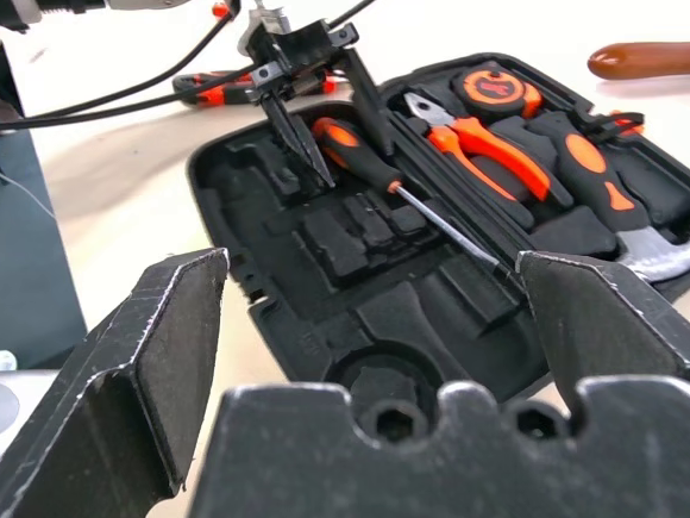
What distance separates the spot at pixel (403,295) from the camera, in inches?
=> I'd estimate 9.9 inches.
What's the camera depth reading for the spot at pixel (376,135), in inches?
=> About 12.9 inches from the camera.
From this vantage point, how far off is the spot at pixel (372,219), in inches?
=> The camera is 11.3 inches from the spot at pixel (372,219).
Estimate the camera's range to the spot at pixel (184,412). Measure in inches.
=> Its depth is about 2.8 inches.
I need to know which of the spot at pixel (99,301) and the spot at pixel (355,89) is farther from the camera.
=> The spot at pixel (355,89), by depth.
What is the direct line distance between the spot at pixel (355,89) and the spot at pixel (403,295), in inches?
=> I'd say 6.1 inches.
